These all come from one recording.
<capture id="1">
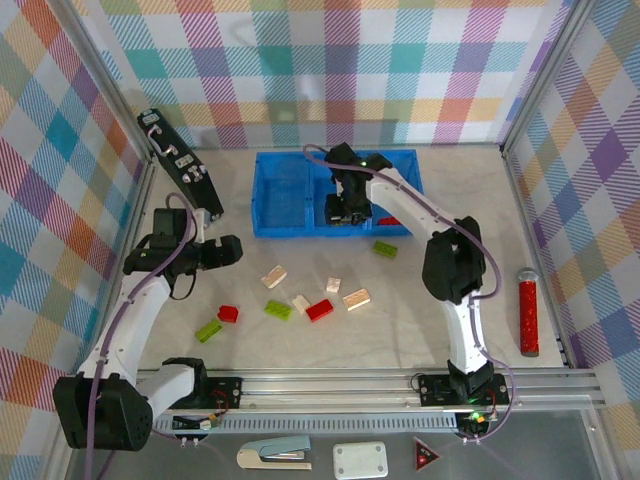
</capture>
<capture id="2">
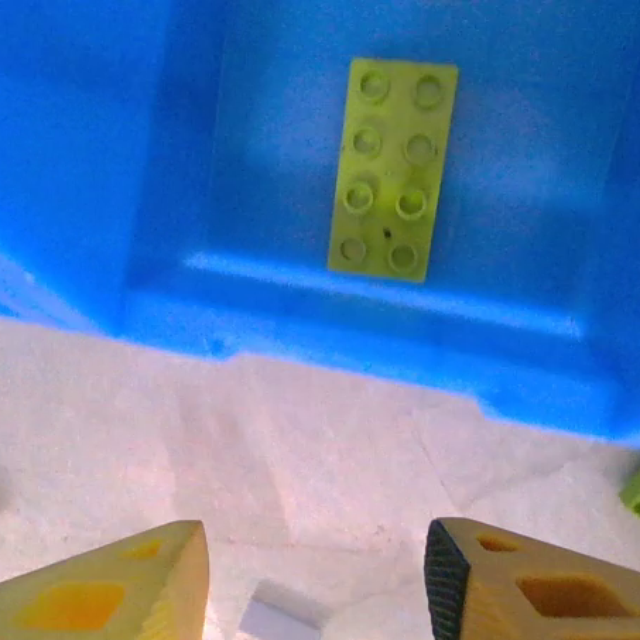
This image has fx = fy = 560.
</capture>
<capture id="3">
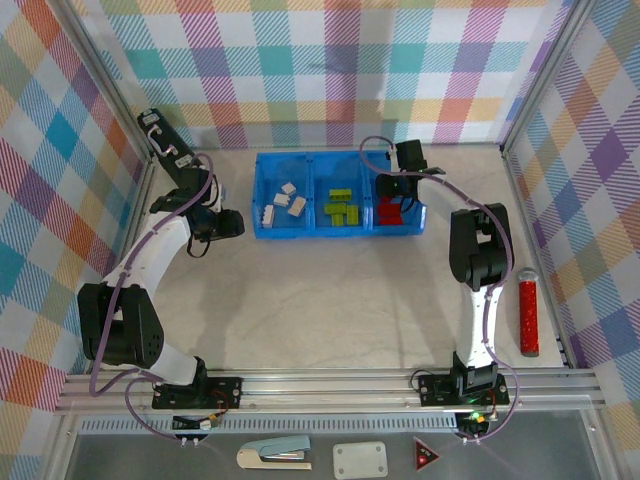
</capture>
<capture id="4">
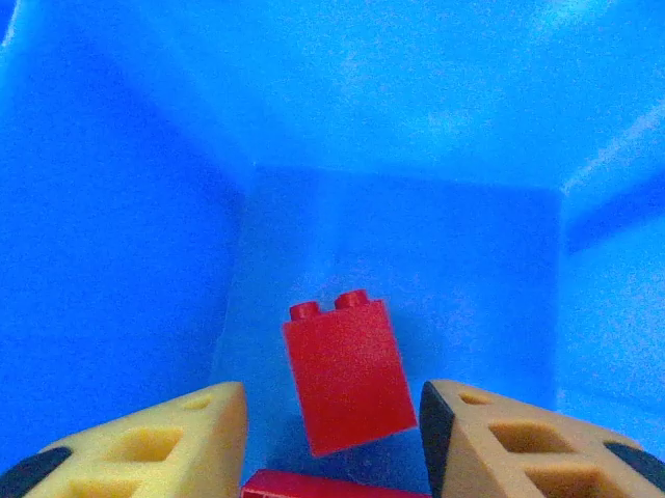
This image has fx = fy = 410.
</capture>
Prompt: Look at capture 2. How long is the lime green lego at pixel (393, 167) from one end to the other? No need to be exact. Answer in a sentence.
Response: I'd guess 6 centimetres.

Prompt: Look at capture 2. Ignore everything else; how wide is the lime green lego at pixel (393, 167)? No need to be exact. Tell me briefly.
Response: Looks like 3 centimetres.

